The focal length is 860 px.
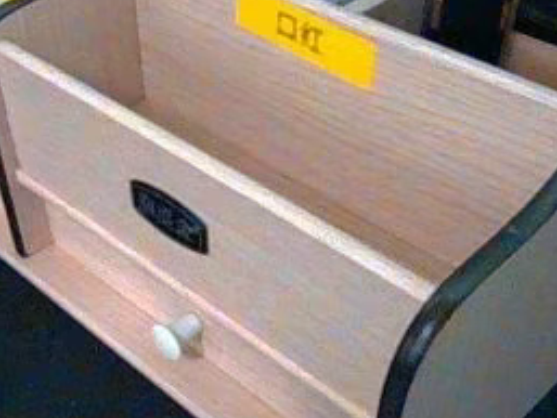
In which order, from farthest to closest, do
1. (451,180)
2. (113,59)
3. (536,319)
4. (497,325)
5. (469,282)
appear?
(113,59) → (451,180) → (536,319) → (497,325) → (469,282)

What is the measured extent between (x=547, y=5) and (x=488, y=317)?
0.08 m

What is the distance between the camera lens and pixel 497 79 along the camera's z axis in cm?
21.0

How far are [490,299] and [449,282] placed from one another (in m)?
0.01

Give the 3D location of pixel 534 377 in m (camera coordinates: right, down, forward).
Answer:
(0.072, 0.048, 0.244)

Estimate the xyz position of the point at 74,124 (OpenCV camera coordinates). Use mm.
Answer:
(-58, -24, 243)

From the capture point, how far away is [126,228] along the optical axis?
0.25 meters

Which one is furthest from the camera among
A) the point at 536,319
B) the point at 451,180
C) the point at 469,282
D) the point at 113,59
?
the point at 113,59

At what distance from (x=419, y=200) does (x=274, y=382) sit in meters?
0.07

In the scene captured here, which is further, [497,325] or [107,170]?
[107,170]

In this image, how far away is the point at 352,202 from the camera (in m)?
0.26

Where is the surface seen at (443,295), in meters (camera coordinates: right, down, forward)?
(0.031, 0.017, 0.168)

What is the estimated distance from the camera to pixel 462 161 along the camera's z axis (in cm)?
22.7

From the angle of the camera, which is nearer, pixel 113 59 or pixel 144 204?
pixel 144 204

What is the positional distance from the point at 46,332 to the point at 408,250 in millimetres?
126

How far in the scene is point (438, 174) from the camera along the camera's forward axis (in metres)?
0.23

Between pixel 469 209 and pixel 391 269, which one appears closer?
pixel 391 269

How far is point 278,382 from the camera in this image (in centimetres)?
23.9

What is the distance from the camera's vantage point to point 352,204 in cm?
26.4

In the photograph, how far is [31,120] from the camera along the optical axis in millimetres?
260

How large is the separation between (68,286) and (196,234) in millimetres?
95

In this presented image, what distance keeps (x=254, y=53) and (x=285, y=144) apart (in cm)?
2.9

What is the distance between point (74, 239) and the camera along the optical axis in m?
0.29
